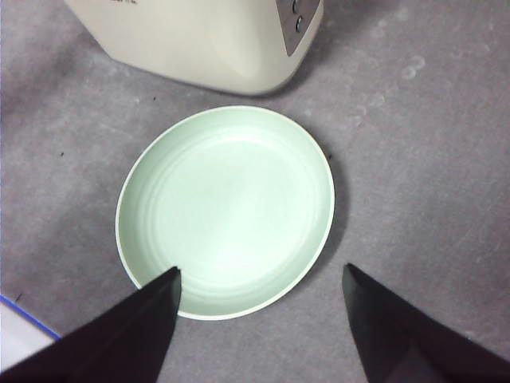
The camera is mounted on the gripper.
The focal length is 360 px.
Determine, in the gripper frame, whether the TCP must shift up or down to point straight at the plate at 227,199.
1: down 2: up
1: down
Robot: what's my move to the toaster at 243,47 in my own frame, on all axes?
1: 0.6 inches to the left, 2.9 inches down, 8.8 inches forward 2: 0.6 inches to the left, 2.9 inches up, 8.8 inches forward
2: 0.6 inches to the left, 2.9 inches up, 8.8 inches forward
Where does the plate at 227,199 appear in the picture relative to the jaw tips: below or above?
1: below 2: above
2: above
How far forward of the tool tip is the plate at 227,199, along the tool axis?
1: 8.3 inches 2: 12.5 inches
1: 8.3 inches
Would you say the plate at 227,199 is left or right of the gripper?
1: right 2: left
2: left
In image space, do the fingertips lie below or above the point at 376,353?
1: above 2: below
1: above
